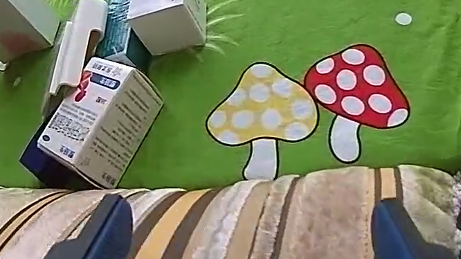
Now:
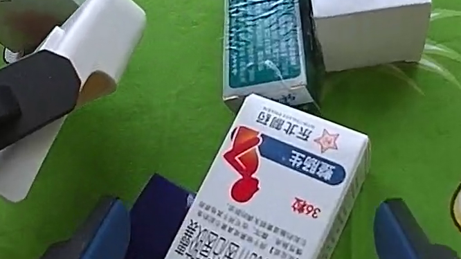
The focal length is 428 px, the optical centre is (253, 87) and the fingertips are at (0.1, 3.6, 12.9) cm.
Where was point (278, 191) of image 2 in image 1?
[92, 94]
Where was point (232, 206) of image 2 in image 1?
[74, 103]
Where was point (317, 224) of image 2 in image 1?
[103, 106]
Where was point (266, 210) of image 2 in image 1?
[86, 103]
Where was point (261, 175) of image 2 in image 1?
[88, 89]
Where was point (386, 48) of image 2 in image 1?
[175, 36]
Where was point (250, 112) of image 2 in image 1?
[90, 63]
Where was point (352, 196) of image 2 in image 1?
[138, 106]
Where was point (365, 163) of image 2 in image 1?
[140, 85]
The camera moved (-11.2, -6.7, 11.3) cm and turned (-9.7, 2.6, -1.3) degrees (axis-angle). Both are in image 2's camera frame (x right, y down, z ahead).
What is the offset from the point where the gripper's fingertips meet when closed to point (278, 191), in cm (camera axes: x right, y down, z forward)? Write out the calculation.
Same point in image 1: (92, 94)
Lens distortion: too large to triangulate
Estimated depth ~ 11.9 cm
Right of the camera = (x - centre x) * depth / focal length = (278 - 253) * 11.9 / 428 = 0.7 cm
Down from the camera = (y - centre y) * depth / focal length = (191 - 87) * 11.9 / 428 = 2.9 cm
Offset = (right, down, depth) - fingertips = (0.7, 2.9, 11.9) - (0.1, 3.6, 12.9) = (0.6, -0.7, -1.0) cm
Would closing now pinch that exact spot? yes
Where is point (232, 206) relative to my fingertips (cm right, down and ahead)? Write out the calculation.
Same point in image 1: (74, 103)
Lens distortion: too large to triangulate
Estimated depth ~ 12.0 cm
Right of the camera = (x - centre x) * depth / focal length = (232 - 253) * 12.0 / 428 = -0.6 cm
Down from the camera = (y - centre y) * depth / focal length = (206 - 87) * 12.0 / 428 = 3.3 cm
Offset = (right, down, depth) - fingertips = (-0.6, 3.3, 12.0) - (0.1, 3.6, 12.9) = (-0.7, -0.3, -0.9) cm
Would closing now pinch that exact spot? yes
